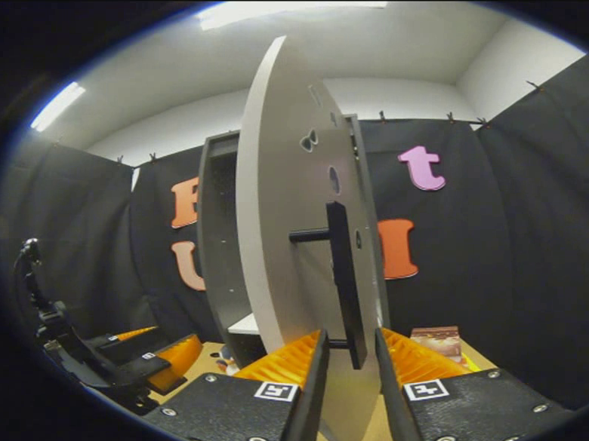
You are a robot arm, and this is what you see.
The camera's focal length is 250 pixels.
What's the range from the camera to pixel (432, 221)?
The distance between the camera and pixel (432, 221) comes out to 91 centimeters.
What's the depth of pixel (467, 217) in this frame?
The estimated depth of pixel (467, 217) from the camera is 86 centimeters.
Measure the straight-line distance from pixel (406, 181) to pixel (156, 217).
As the crow flies, pixel (406, 181) to pixel (156, 217) is 133 centimeters.
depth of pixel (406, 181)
Pixel (406, 181) appears at a camera distance of 98 centimeters.
